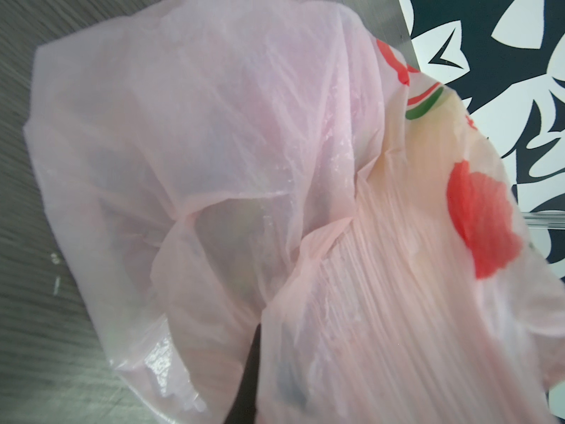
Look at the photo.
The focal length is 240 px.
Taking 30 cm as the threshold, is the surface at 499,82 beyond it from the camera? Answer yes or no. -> Yes
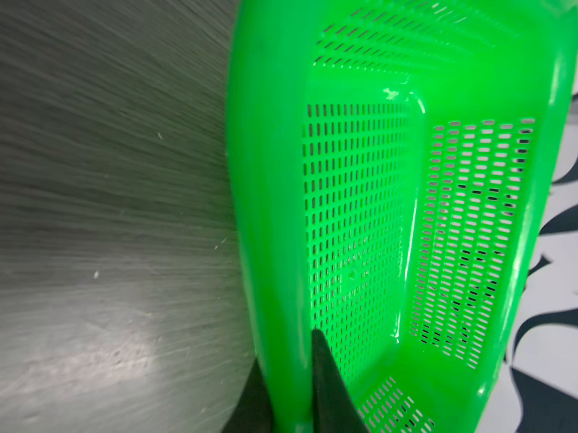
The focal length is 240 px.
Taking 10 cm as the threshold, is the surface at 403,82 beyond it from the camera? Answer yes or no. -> Yes
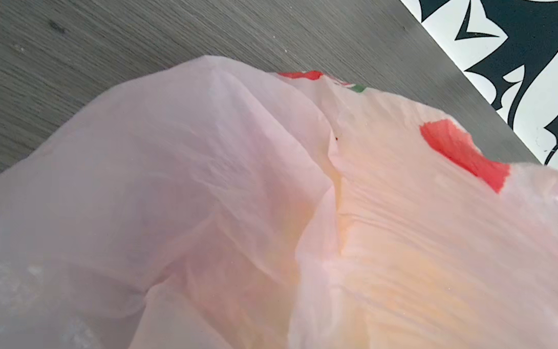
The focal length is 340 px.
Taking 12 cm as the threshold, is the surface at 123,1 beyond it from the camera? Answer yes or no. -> Yes
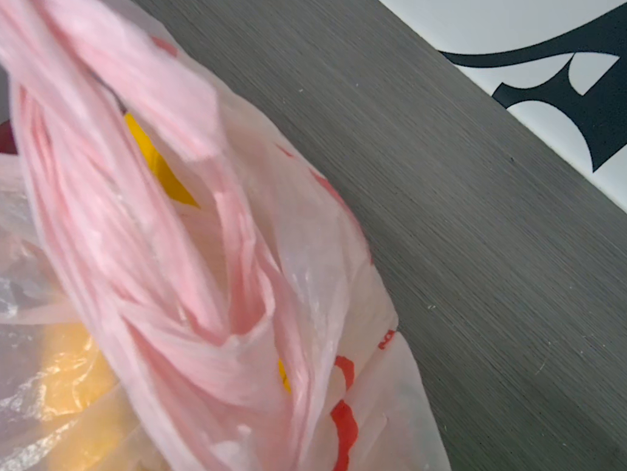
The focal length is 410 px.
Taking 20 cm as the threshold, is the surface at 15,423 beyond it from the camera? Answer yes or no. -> No
